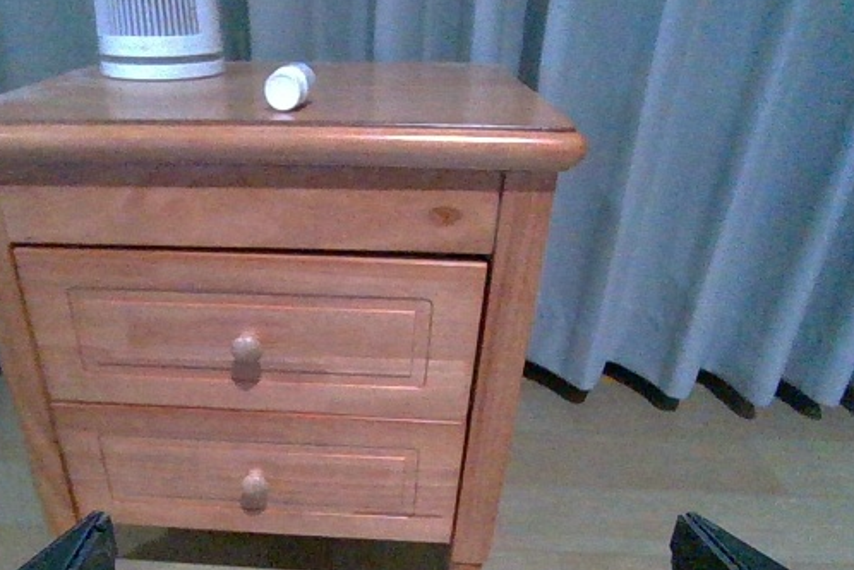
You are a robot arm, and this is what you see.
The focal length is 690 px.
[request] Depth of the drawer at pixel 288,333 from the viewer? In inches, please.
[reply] About 21.6 in from the camera.
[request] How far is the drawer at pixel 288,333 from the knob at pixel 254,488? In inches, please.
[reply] Around 6.5 in, point to point.
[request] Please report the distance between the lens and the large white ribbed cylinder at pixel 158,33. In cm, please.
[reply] The depth is 67.5 cm.
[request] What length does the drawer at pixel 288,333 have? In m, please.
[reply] I'd say 0.364 m.
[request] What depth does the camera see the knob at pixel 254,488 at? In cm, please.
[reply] About 63.4 cm.
